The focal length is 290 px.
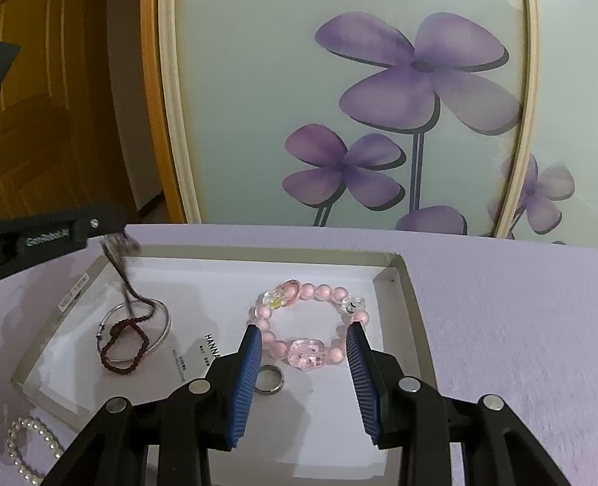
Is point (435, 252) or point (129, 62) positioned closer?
point (435, 252)

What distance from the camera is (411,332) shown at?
0.180m

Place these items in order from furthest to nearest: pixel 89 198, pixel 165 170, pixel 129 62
pixel 129 62, pixel 89 198, pixel 165 170

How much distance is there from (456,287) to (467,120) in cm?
47.3

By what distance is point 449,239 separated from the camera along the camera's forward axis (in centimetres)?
30.2

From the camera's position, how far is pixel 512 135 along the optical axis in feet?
1.632

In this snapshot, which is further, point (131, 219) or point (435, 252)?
point (131, 219)

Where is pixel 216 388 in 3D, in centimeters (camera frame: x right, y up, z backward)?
(-2.5, -4.3, -7.5)

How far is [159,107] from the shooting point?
0.550m

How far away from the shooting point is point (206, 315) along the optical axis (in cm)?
21.6

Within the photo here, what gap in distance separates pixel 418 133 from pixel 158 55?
1.996ft

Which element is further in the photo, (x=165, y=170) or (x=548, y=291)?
(x=165, y=170)

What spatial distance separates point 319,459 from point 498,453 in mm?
112

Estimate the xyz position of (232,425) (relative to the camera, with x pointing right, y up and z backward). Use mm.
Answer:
(-18, -48, -64)

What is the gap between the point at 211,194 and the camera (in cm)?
69.4

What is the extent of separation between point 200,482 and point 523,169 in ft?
2.544

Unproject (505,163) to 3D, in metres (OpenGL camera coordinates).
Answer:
(0.492, 0.200, -0.538)

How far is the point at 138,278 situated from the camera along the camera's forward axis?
0.832ft

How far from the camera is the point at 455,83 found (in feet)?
1.539

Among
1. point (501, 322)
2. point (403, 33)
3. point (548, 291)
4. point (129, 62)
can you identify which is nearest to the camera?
point (501, 322)

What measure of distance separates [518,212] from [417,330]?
0.720 m

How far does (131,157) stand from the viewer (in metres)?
1.739

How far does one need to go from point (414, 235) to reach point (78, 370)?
0.359 metres
